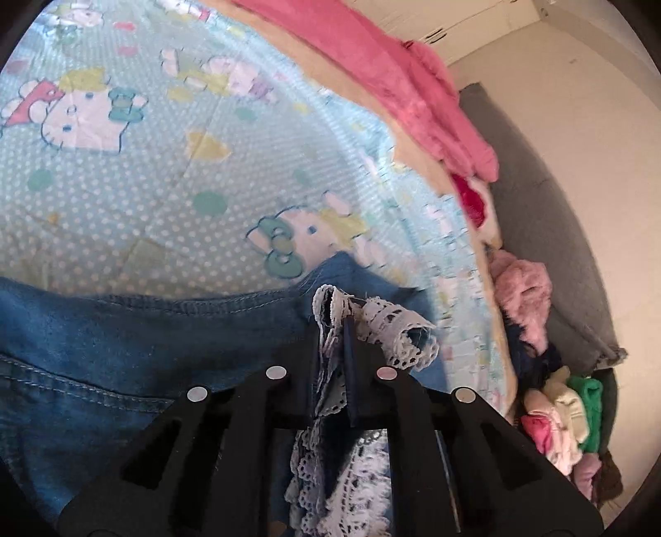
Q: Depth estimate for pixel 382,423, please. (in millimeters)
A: 64 millimetres.
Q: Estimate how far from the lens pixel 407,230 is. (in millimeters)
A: 330 millimetres.
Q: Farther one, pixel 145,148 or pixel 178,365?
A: Pixel 145,148.
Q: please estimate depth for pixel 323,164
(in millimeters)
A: 232 millimetres.
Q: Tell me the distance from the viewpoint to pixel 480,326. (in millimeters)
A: 440 millimetres.
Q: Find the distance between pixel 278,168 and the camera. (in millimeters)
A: 184 millimetres.
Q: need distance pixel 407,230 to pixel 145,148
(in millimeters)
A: 307 millimetres.
